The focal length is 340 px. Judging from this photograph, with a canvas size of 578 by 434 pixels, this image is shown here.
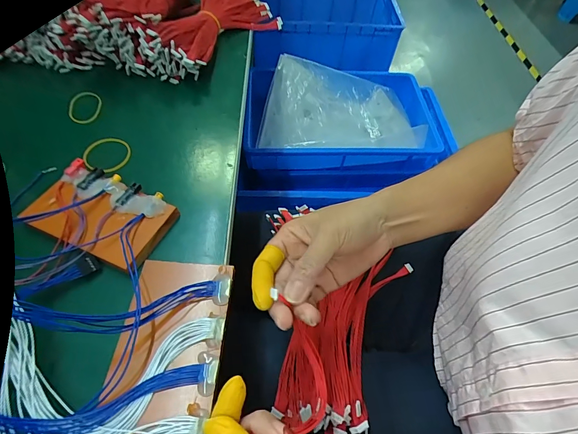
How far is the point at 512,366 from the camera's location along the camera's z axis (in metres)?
0.226

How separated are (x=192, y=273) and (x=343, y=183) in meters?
0.576

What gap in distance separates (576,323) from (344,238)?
0.514 feet

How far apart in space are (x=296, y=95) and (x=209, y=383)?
0.700m

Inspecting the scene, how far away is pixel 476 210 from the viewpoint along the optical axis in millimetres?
364

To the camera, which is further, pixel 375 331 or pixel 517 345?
pixel 375 331

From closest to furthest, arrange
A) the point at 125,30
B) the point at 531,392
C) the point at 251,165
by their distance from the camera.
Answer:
the point at 531,392
the point at 125,30
the point at 251,165

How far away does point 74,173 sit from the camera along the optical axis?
32.9 centimetres

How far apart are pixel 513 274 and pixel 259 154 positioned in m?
0.553

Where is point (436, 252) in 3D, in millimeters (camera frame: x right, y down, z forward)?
(180, 43, 420)

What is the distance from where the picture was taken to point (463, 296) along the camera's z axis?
11.82 inches

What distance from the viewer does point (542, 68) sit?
2.234m

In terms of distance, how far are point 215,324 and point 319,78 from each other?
0.729 metres

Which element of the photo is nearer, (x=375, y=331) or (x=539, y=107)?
(x=539, y=107)

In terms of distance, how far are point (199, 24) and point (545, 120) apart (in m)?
0.425

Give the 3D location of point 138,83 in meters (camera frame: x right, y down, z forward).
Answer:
(-0.197, -0.174, 0.450)

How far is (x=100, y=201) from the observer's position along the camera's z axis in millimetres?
316

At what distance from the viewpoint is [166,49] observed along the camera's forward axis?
40.9 cm

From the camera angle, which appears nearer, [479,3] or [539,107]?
[539,107]

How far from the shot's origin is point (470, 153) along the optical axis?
0.387m

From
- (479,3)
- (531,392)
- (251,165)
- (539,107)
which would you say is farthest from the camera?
(479,3)

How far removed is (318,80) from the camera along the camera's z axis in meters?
0.834

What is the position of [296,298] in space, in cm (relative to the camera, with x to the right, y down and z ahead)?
(0.6, 6.4, 26.9)
